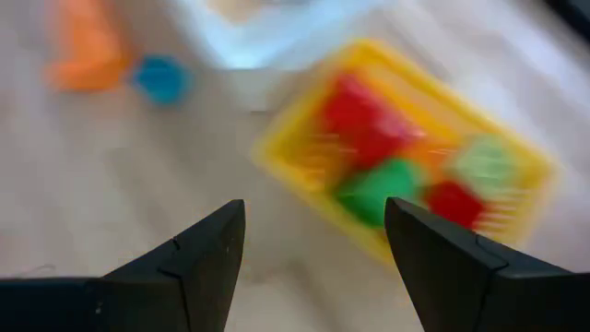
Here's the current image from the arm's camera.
What would it take, sideways and vertically, for the arm to point at the yellow basket at (443, 114), in cm? Answer in a sentence.
Answer:
The move is 9.6 centimetres right and 1.4 centimetres up.
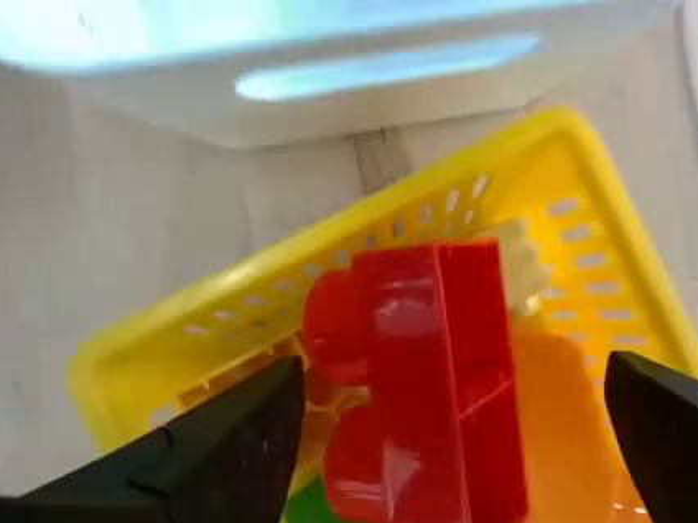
What would it take, sideways and vertically, for the arm to point at the yellow basket at (535, 175), in cm? Answer in a sentence.
Answer:
The move is 1.7 centimetres right and 3.8 centimetres up.
